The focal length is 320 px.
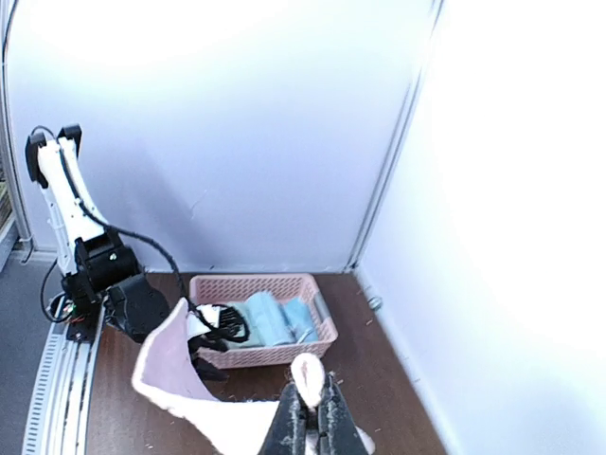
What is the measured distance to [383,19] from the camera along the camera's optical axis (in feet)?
2.075

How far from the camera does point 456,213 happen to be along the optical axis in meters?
0.639

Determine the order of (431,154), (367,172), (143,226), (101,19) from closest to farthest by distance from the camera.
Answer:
(101,19) → (431,154) → (143,226) → (367,172)

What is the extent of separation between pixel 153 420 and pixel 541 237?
2.480 ft

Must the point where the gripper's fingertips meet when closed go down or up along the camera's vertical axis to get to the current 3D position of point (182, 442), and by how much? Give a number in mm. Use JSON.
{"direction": "down", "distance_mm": 331}

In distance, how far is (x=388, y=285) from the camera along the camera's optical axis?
0.865 metres

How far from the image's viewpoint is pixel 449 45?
2.078 ft

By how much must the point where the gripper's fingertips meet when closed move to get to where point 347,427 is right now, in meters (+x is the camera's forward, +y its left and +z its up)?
(-0.026, -0.008, 0.006)

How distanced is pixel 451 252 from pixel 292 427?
26.10 inches

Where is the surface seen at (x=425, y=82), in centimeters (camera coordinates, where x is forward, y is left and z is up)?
(72.6, -30.0, 36.3)

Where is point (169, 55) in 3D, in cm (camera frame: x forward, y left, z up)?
(57.4, 29.3, 36.1)

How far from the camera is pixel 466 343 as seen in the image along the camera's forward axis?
578mm

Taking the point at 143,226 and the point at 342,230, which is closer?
the point at 143,226

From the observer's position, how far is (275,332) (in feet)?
2.100

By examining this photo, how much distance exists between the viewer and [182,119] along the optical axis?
0.665 metres

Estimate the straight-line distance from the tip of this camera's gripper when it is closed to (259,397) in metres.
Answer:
0.569

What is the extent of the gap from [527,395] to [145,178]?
0.938 metres

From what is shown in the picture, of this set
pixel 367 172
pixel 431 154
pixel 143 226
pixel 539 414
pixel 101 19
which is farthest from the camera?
pixel 367 172

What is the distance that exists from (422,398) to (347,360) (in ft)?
0.665

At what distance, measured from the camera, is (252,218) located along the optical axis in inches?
34.27

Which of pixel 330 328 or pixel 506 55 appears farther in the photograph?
pixel 330 328

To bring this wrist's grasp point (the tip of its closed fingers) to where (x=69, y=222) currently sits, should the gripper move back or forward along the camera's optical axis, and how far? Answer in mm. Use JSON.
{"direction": "forward", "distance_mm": 260}

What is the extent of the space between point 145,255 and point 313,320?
19.72 inches

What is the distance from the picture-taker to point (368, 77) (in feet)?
2.345

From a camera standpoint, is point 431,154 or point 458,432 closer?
point 458,432

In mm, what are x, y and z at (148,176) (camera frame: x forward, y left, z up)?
(717, 391, 120)

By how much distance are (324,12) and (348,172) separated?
1.387 feet
